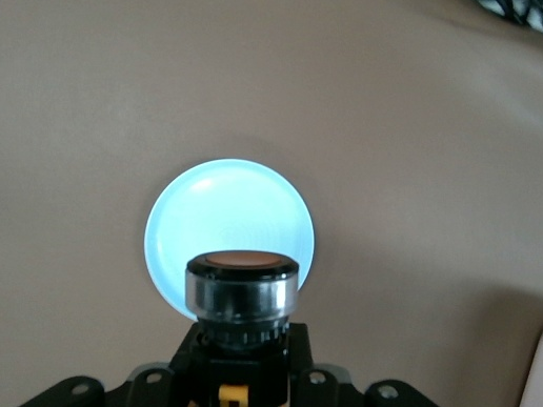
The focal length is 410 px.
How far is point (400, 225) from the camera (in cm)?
49.3
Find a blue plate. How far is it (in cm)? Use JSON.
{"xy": [225, 204], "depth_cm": 46.0}
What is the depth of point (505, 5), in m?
0.49
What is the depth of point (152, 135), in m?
0.46
